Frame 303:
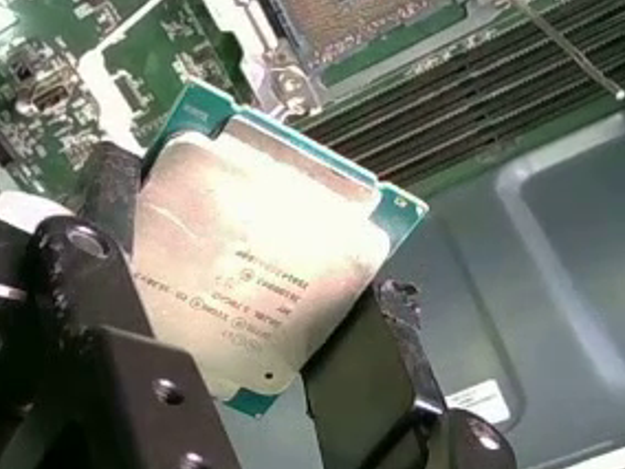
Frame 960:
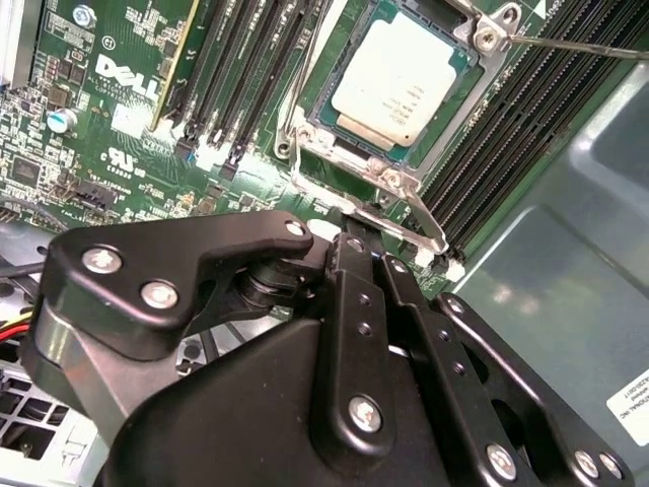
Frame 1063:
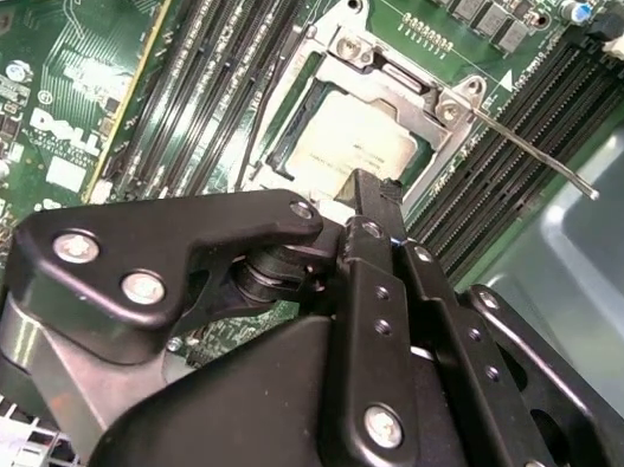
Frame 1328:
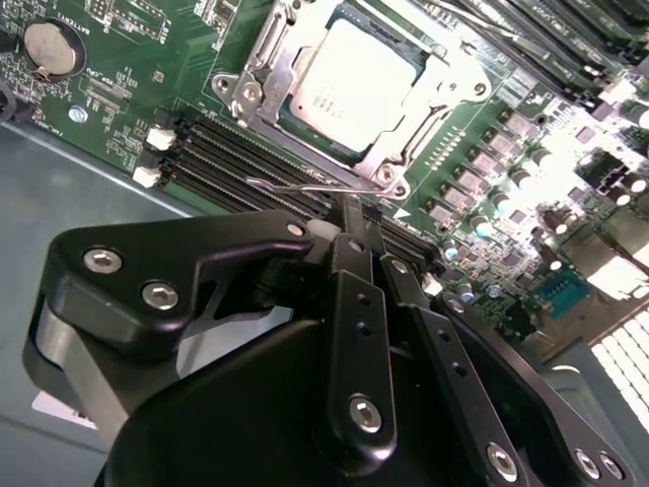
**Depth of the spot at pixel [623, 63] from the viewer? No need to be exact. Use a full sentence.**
The spot at pixel [623, 63] appears at a camera distance of 151 millimetres.

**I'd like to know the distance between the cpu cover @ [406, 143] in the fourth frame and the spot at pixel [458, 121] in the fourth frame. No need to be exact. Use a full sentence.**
The 3D distance between the cpu cover @ [406, 143] in the fourth frame and the spot at pixel [458, 121] in the fourth frame comes to 24 millimetres.

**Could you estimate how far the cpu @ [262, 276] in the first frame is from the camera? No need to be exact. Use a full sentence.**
The picture puts the cpu @ [262, 276] in the first frame at a depth of 147 millimetres.

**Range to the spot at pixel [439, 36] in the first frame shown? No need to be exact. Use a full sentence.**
From the look of it, the spot at pixel [439, 36] in the first frame shown is 308 millimetres from the camera.

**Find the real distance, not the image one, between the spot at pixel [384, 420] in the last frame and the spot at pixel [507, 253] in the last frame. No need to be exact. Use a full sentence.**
The estimated distance from the spot at pixel [507, 253] in the last frame to the spot at pixel [384, 420] in the last frame is 174 millimetres.

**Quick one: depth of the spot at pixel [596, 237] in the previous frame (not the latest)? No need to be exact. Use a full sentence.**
The spot at pixel [596, 237] in the previous frame (not the latest) is at a depth of 182 millimetres.

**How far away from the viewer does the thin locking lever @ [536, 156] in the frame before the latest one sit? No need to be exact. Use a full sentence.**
From the look of it, the thin locking lever @ [536, 156] in the frame before the latest one is 188 millimetres from the camera.

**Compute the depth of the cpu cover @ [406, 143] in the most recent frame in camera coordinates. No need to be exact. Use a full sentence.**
The cpu cover @ [406, 143] in the most recent frame sits 177 millimetres from the camera.

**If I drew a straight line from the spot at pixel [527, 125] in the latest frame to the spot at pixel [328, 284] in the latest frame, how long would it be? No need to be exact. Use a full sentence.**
The distance from the spot at pixel [527, 125] in the latest frame to the spot at pixel [328, 284] in the latest frame is 125 millimetres.

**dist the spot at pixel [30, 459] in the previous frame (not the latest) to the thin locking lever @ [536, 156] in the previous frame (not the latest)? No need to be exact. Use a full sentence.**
Measured in 3D, the distance from the spot at pixel [30, 459] in the previous frame (not the latest) to the thin locking lever @ [536, 156] in the previous frame (not the latest) is 276 millimetres.

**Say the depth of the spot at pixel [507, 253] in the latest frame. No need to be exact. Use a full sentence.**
From the lens, the spot at pixel [507, 253] in the latest frame is about 213 millimetres away.

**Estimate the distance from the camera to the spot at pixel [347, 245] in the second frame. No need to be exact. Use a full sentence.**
The spot at pixel [347, 245] in the second frame appears at a camera distance of 132 millimetres.

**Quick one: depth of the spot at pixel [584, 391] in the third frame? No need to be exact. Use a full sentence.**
From where the picture was taken, the spot at pixel [584, 391] in the third frame is about 99 millimetres away.

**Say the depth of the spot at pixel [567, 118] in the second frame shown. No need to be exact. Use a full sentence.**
Relative to the camera, the spot at pixel [567, 118] in the second frame shown sits at a depth of 183 millimetres.

